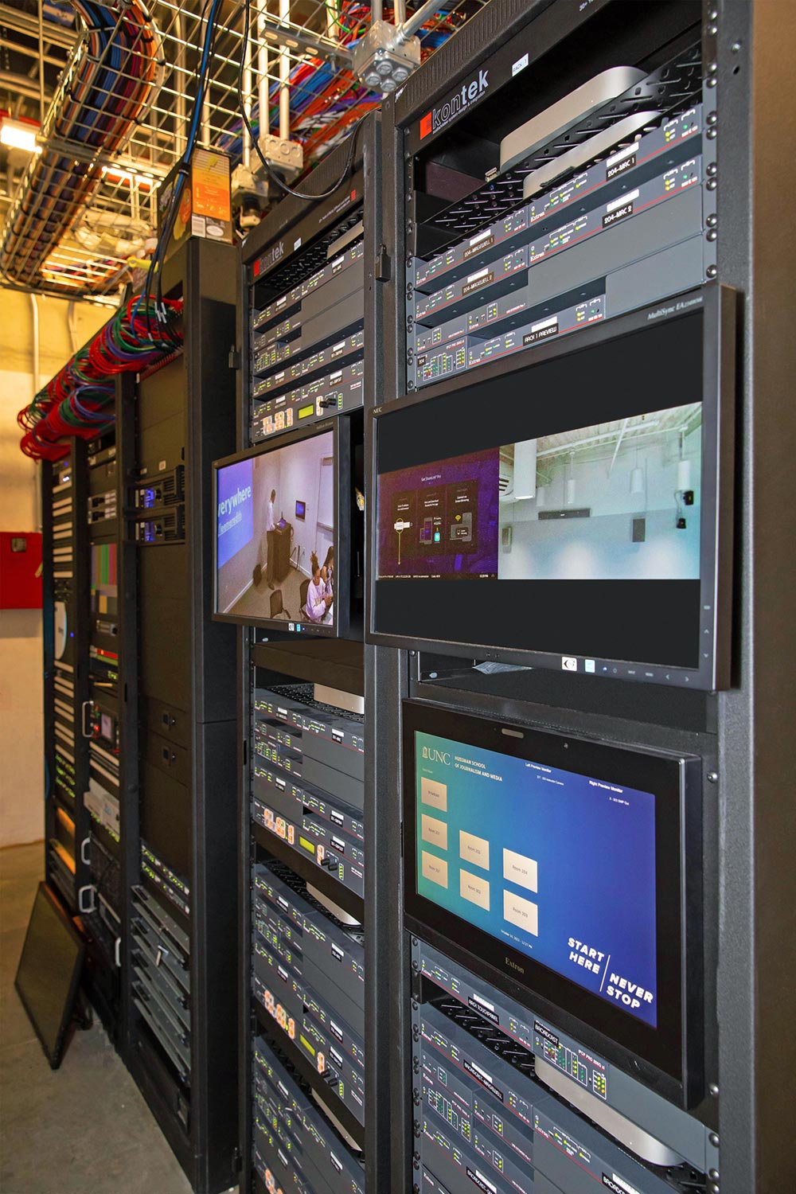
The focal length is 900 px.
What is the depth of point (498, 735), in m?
1.102
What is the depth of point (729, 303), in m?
0.807
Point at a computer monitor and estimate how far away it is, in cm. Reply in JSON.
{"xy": [569, 503], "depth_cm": 96.7}
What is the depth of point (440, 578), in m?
1.172
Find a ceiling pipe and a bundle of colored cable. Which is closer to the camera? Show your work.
Ceiling pipe: at (247, 107), depth ≈ 213.4 cm
Bundle of colored cable: at (95, 379), depth ≈ 257.2 cm
Depths: 213.4 < 257.2
Answer: ceiling pipe
